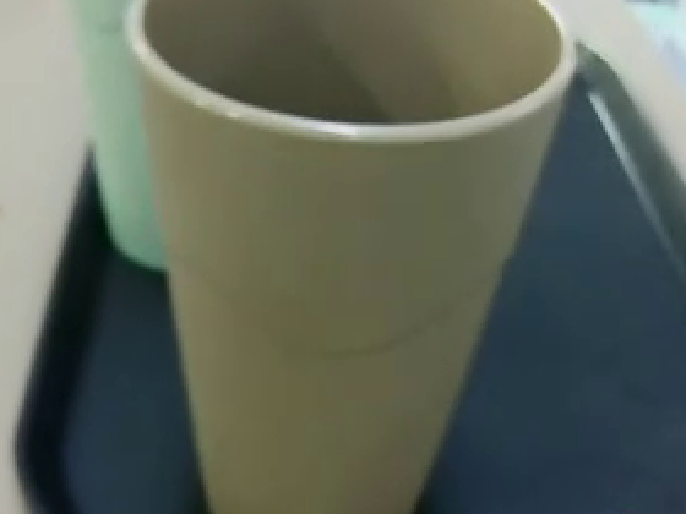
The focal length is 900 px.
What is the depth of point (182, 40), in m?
0.19
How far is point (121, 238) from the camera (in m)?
0.34
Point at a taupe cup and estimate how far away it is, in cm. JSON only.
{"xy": [351, 94], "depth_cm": 21.8}
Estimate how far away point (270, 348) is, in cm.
17.7
